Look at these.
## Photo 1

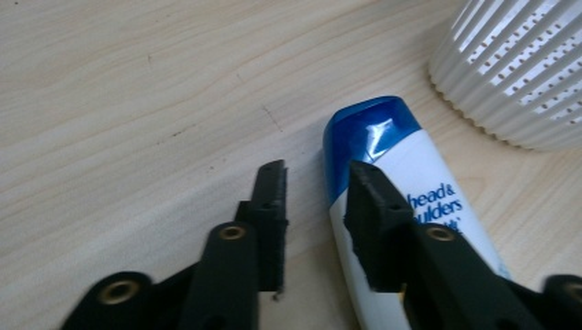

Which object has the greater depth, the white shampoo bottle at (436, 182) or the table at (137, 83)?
table

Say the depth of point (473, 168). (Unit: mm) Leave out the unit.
163

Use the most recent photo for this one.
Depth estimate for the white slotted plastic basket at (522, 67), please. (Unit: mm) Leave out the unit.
132

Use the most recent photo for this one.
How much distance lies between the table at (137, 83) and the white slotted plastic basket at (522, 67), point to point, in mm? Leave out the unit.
189

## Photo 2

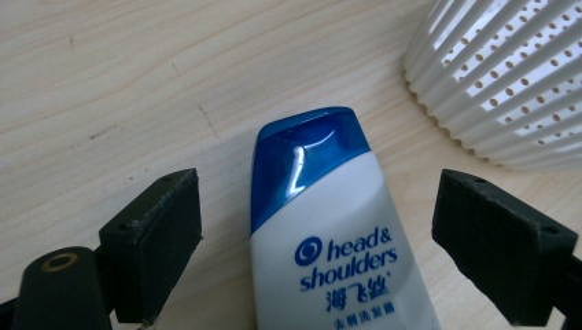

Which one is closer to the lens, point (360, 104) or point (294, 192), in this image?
point (294, 192)

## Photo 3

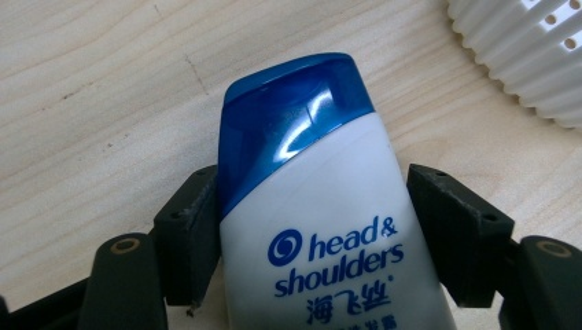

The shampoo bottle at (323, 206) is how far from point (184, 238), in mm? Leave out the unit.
32

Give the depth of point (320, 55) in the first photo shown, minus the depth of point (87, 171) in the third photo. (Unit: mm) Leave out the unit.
73

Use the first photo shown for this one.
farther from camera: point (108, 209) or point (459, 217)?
point (108, 209)

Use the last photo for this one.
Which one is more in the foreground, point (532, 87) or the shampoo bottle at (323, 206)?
shampoo bottle at (323, 206)

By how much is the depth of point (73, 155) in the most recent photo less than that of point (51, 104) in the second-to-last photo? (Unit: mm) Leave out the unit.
24

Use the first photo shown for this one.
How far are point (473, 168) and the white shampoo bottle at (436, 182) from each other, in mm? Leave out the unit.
72

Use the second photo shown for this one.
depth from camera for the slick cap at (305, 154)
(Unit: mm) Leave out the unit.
104

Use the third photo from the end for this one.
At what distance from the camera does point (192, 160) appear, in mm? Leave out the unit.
148

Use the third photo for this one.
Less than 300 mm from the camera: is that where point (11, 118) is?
Yes.

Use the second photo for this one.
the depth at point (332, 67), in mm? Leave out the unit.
152

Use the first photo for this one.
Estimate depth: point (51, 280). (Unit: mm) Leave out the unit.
121

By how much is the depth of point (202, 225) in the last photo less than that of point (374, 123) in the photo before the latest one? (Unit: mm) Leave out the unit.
73

